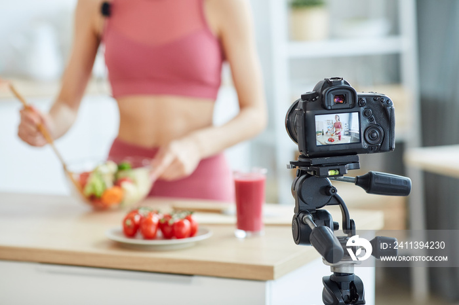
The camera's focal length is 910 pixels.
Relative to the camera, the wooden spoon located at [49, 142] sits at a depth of 2.1 meters.
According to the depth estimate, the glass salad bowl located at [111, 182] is 2.1 meters from the camera.
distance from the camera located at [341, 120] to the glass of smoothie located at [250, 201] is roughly 0.5 meters
